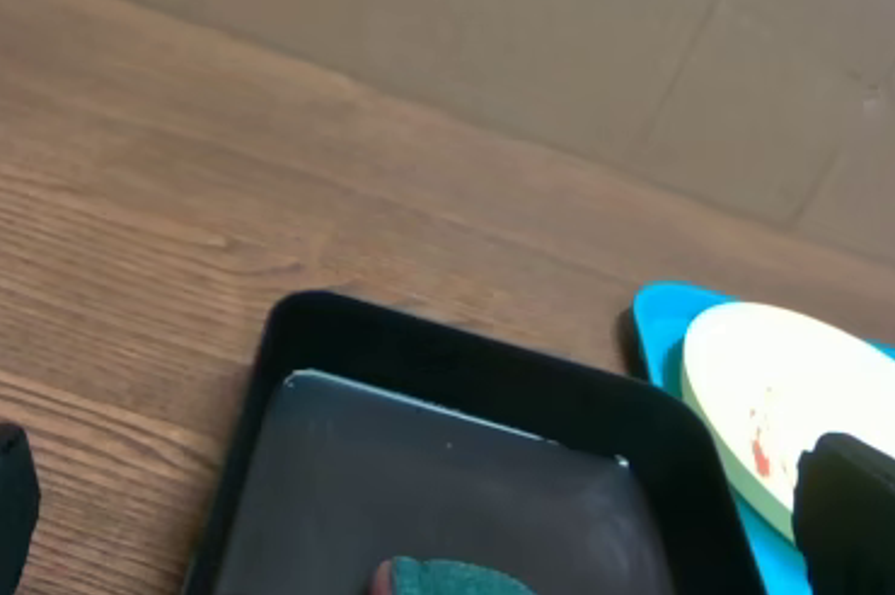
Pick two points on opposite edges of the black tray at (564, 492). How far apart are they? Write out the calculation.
Actual span ≈ 19.2 cm
Edge pixels: (228, 458), (717, 458)
Span in the image = 717 - 228 = 489 px
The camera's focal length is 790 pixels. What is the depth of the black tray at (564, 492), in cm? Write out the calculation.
Distance from the camera = focal length * actual span / span in the image = 790 * 19.2 / 489 = 31.0 cm
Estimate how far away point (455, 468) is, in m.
0.318
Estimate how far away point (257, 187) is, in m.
0.451
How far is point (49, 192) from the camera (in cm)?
38.6
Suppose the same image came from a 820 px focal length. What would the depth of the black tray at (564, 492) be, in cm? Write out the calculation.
Distance from the camera = focal length * actual span / span in the image = 820 * 19.2 / 489 = 32.2 cm
